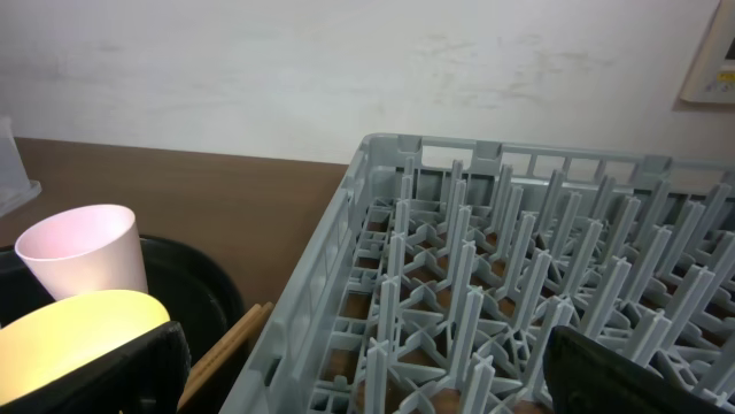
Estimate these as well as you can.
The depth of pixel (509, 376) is 273 millimeters.
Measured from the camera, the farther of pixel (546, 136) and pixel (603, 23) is pixel (546, 136).
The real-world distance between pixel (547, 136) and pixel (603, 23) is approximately 164 millimeters.
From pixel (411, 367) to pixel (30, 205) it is 554 millimeters.
